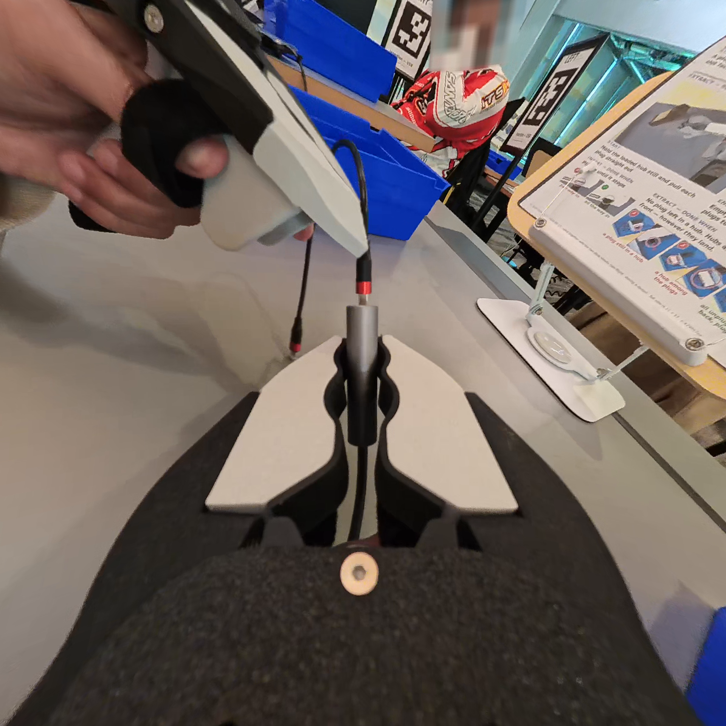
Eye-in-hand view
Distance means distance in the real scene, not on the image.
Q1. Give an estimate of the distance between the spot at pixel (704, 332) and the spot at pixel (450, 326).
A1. 228 mm

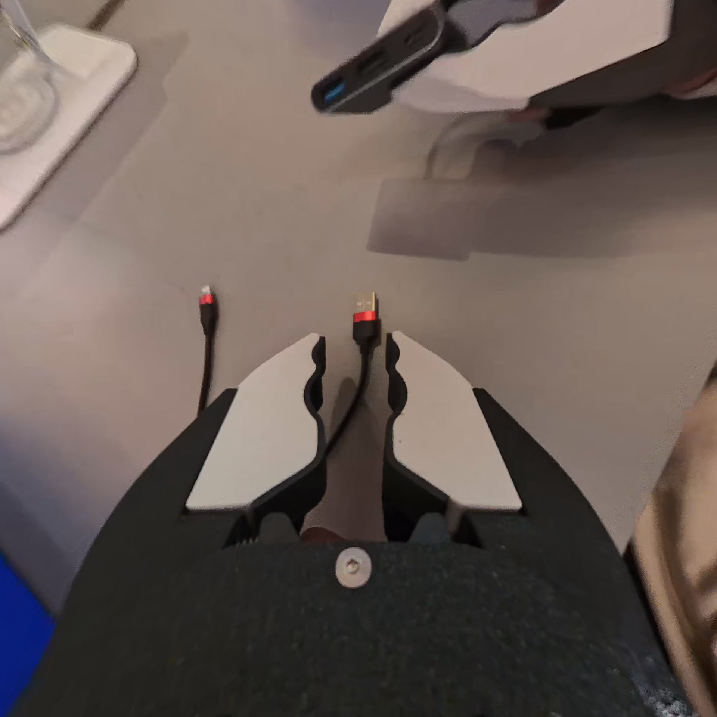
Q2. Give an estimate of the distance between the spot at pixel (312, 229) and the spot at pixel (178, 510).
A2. 182 mm

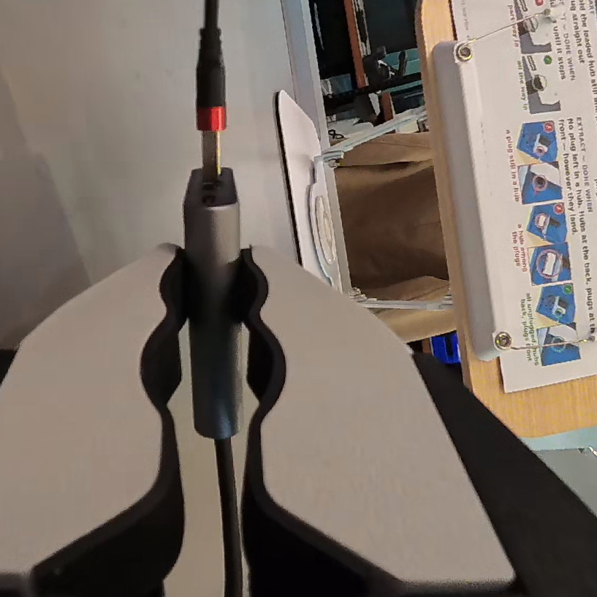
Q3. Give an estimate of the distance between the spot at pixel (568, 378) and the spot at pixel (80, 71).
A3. 394 mm

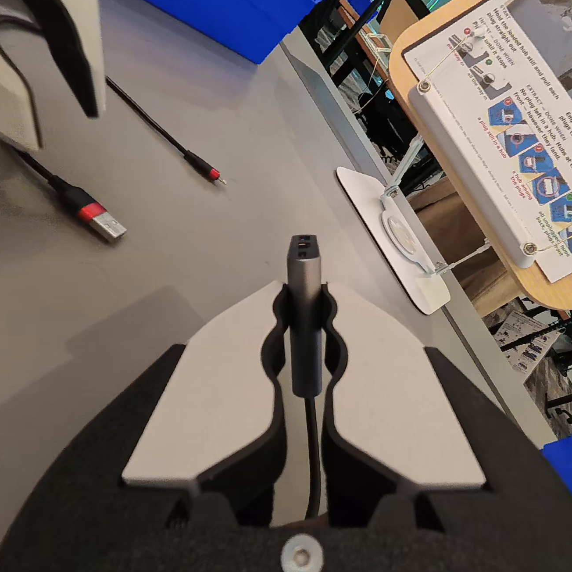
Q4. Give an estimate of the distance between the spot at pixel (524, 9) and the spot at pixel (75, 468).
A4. 522 mm

